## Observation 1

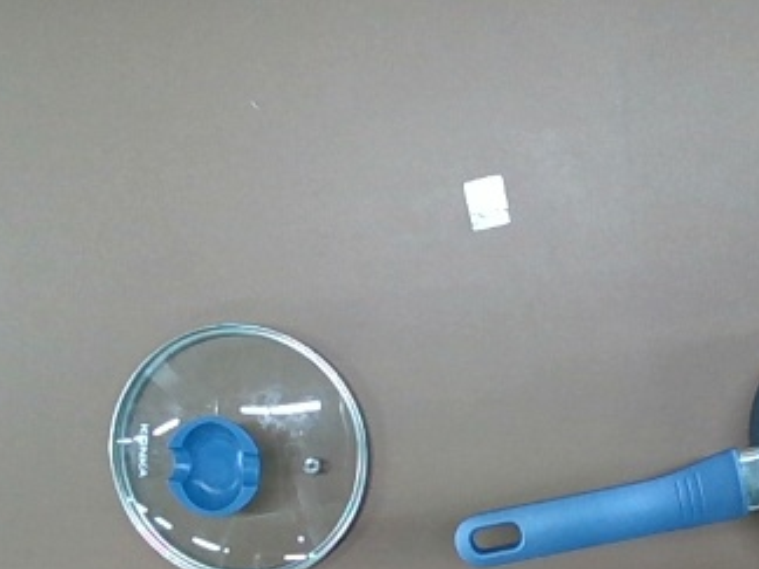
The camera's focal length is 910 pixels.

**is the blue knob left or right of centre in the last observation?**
left

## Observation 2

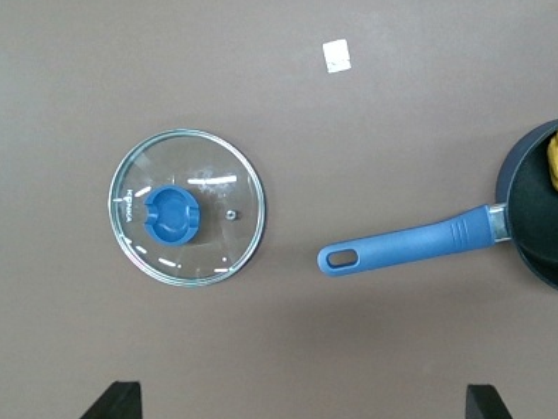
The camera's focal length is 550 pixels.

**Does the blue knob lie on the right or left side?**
left

